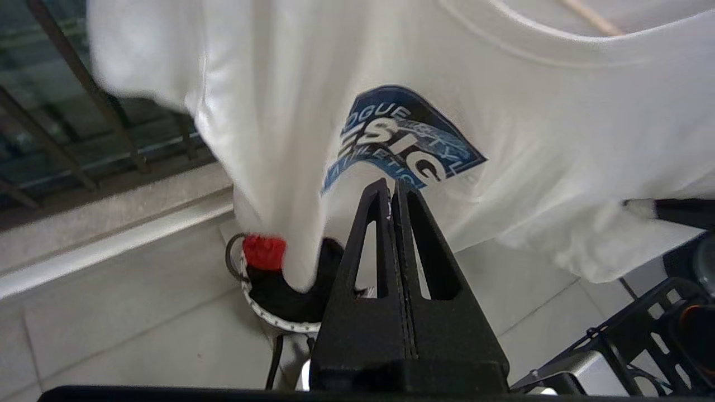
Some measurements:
Q: Estimate the distance between the camera and the spot at pixel (x=76, y=338). (in inches)
A: 41.4 in
Q: does the spot at pixel (x=110, y=362) exceed 83 in in distance from the camera
True or false?
A: false
Q: Roughly how far is the spot at pixel (x=110, y=362) from the spot at pixel (x=68, y=343) in the actual scene (inches)?
A: 5.1 in
Q: Estimate the distance between the camera and the spot at pixel (x=68, y=343). (in inches)
A: 41.0 in
Q: Is the spot at pixel (x=164, y=352) less than 30 in away from where the picture was taken? True or false?
A: false
